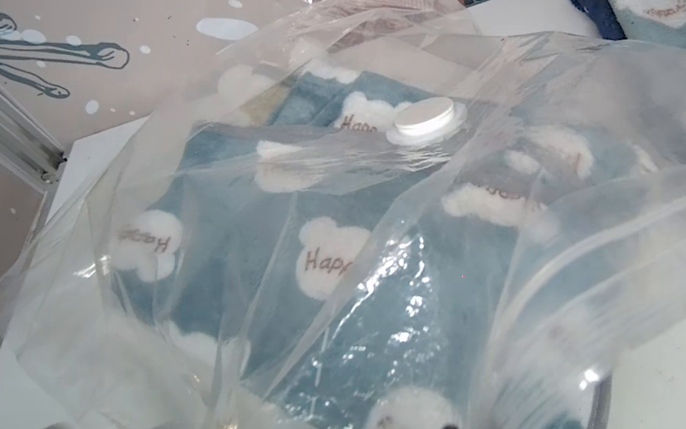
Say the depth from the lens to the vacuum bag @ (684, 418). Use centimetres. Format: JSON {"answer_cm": 27.1}
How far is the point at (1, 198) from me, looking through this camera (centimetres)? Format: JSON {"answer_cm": 66.9}
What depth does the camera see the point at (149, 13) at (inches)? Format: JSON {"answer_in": 23.9}
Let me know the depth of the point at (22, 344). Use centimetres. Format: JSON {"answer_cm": 51.6}
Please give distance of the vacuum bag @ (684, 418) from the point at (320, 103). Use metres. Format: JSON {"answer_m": 0.344}
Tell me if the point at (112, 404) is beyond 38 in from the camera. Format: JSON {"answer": false}
